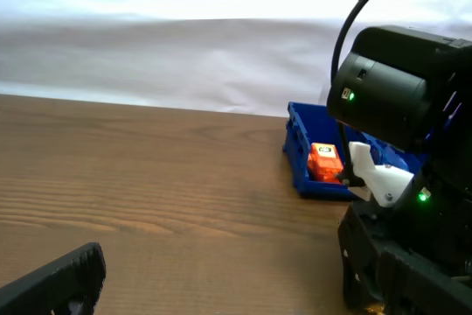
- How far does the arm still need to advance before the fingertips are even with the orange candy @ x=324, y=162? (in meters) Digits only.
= 0.287
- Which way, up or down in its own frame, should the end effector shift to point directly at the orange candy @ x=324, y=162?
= down
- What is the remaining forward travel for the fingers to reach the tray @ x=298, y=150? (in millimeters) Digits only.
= 317
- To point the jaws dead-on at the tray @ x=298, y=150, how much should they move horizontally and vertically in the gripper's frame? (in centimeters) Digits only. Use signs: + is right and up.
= 7.4, -10.3
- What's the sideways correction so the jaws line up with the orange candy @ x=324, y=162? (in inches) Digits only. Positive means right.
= 4.2
